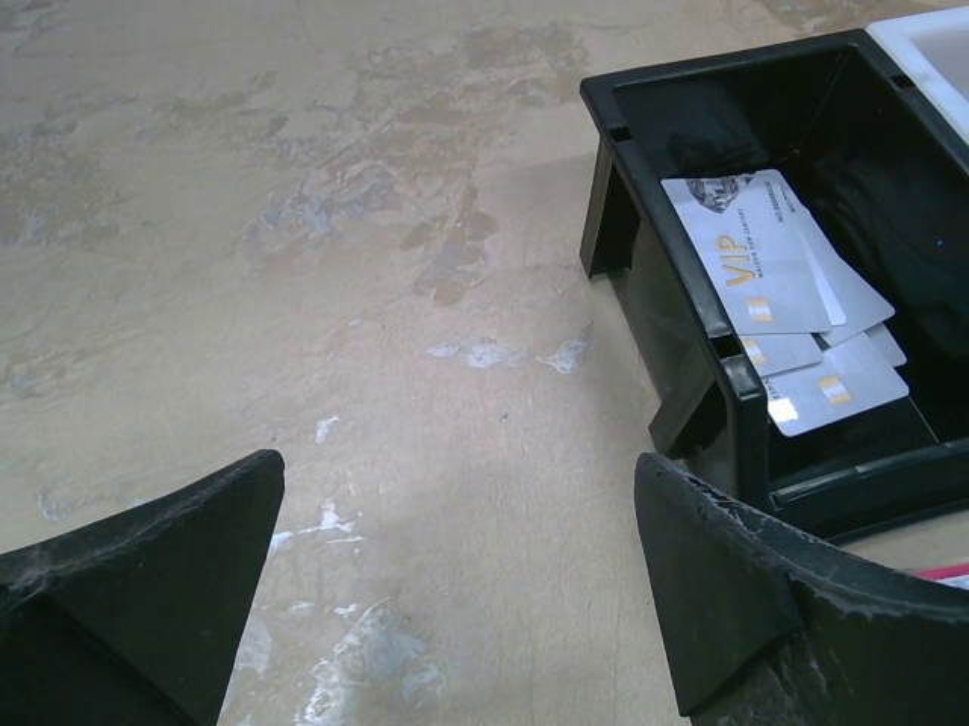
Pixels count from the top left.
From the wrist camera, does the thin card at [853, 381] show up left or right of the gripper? Should be right.
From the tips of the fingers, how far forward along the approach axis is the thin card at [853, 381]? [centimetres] The thin card at [853, 381]: 6.0 cm.
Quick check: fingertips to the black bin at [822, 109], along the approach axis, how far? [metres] Roughly 0.166 m ahead of the tips.
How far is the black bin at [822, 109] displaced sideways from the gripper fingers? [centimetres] 15.0 cm right, roughly.
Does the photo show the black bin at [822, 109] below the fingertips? No.
